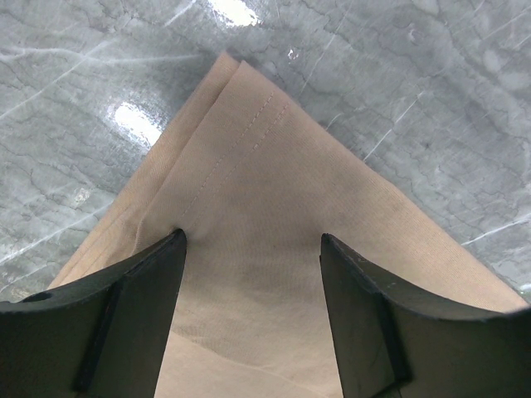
the tan cloth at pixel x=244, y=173 offset from gripper (L/R) (centimeters; count right as positive): -0.3
the tan cloth ahead of fingertips along the approach axis (centimeters): 1.7
